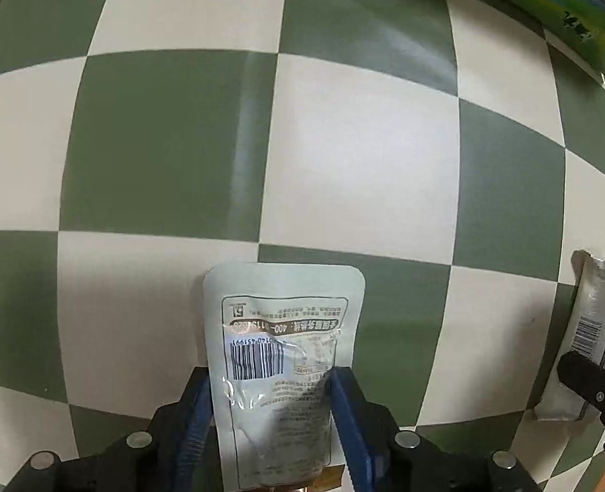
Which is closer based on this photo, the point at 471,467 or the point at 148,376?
the point at 471,467

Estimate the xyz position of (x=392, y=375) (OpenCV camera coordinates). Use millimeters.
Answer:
(42, 57, 140)

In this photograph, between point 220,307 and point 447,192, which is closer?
point 220,307

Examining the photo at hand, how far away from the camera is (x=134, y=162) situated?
0.12 meters

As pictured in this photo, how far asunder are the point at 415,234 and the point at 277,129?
0.235ft

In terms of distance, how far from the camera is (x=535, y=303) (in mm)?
157

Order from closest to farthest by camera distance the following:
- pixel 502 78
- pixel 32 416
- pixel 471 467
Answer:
pixel 471 467, pixel 32 416, pixel 502 78

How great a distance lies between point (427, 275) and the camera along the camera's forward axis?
14.1 centimetres

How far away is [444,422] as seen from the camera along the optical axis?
0.482 ft

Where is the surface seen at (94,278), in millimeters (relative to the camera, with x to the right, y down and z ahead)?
(-81, 11, 114)

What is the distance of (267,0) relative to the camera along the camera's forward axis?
12.2cm

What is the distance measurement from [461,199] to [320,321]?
0.281ft

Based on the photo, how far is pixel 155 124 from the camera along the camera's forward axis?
0.12 m

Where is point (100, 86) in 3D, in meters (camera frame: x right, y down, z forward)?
(-0.081, -0.070, 0.111)

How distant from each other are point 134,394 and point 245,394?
0.167ft

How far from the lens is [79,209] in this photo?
0.366ft

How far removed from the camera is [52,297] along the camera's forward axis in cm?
11.0

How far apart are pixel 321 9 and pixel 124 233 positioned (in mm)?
131

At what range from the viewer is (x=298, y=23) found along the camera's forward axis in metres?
0.12

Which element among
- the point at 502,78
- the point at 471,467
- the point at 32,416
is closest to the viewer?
the point at 471,467

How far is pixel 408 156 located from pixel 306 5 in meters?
0.08

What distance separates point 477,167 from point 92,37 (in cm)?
18.8

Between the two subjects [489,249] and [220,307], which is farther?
[489,249]
